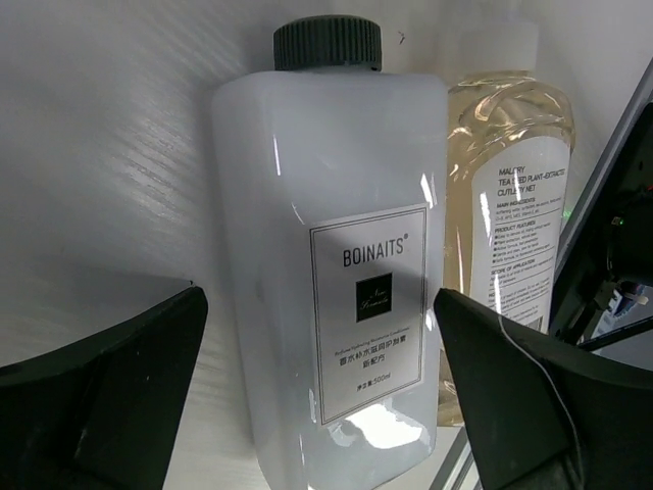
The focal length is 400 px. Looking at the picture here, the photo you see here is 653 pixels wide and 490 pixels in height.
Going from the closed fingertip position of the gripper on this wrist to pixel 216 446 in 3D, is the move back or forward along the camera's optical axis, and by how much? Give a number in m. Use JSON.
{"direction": "forward", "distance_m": 0.020}

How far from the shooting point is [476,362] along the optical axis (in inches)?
4.46

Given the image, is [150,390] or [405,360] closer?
[150,390]

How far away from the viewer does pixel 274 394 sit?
126 mm

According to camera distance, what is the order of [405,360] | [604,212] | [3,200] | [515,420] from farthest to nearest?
[604,212], [405,360], [3,200], [515,420]

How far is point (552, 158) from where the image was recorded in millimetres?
167

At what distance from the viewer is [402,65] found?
6.87 inches

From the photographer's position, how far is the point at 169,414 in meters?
0.116

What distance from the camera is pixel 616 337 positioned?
30.0cm

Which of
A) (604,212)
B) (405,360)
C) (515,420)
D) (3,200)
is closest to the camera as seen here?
(515,420)

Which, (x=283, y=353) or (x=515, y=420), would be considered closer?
(x=515, y=420)

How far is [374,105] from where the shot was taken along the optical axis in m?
0.119

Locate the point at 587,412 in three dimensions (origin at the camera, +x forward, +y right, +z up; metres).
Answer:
(0.066, 0.043, -0.028)

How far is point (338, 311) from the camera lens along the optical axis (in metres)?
0.128

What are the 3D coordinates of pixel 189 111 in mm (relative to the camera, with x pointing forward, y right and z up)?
(134, -47, 46)

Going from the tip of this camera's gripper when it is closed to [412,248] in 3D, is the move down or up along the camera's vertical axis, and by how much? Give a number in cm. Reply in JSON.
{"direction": "up", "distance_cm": 1.9}

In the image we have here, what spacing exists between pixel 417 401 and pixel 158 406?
0.326ft

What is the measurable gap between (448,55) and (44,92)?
0.164 meters

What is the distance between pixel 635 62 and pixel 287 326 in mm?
316

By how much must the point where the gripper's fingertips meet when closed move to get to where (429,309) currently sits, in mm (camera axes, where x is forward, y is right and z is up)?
(1, 40, -4)

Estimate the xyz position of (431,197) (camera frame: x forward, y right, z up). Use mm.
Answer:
(139, 36, 18)

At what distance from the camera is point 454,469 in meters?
0.273

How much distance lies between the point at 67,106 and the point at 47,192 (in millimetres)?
26

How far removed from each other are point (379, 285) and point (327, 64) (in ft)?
0.233

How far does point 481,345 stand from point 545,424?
1.31 inches

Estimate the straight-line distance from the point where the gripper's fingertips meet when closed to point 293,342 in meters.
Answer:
0.030

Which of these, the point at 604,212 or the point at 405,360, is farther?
the point at 604,212
